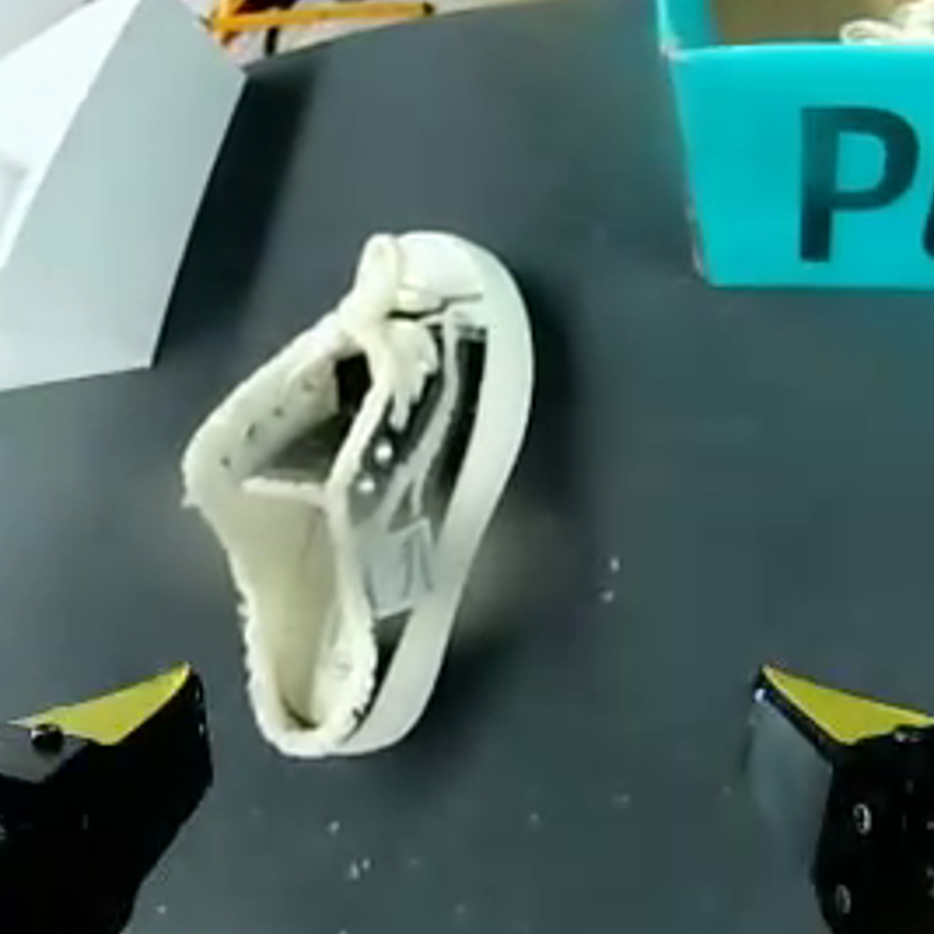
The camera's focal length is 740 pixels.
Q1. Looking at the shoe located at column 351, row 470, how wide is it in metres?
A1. about 0.137 meters

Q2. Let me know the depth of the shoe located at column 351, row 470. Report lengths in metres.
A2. about 0.275 meters

